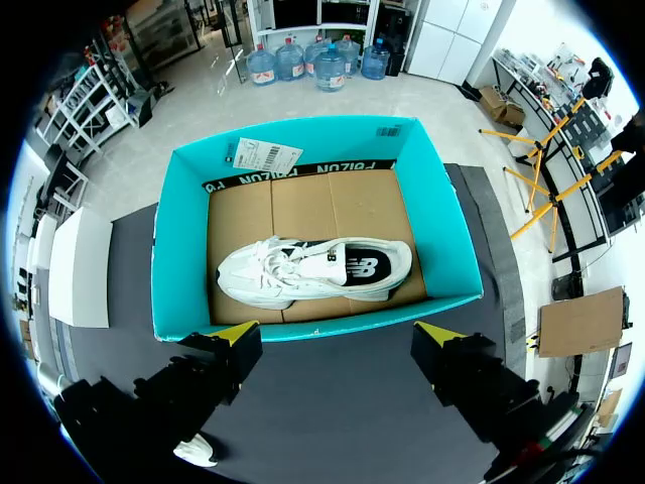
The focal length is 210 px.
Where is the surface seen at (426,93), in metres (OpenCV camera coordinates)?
(0.984, -1.709, 1.722)

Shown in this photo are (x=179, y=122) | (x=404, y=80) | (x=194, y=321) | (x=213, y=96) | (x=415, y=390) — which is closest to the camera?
(x=194, y=321)

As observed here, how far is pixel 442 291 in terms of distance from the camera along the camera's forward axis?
0.296m

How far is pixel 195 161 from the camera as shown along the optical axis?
28.0cm

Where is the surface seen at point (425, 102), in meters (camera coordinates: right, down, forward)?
(0.904, -1.496, 1.658)

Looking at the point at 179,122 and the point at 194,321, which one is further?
the point at 179,122

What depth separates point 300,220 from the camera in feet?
1.237

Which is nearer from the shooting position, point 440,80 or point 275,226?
point 275,226

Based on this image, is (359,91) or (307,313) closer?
(307,313)

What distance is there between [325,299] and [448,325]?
0.239 m

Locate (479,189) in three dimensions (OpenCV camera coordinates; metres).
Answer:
(0.360, -0.151, 0.437)

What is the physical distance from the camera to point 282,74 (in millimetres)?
1546

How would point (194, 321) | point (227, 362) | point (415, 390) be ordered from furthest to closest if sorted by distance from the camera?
point (415, 390)
point (194, 321)
point (227, 362)

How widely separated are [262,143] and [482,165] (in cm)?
189.8

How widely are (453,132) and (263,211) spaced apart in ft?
6.432

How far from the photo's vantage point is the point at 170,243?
234 millimetres

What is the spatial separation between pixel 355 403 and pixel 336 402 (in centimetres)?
3.4

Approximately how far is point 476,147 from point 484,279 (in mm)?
1820

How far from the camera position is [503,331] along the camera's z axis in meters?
0.343

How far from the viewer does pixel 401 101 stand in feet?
5.310

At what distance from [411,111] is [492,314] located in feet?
6.240

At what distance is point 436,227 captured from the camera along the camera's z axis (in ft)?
0.966

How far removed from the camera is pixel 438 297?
308 millimetres
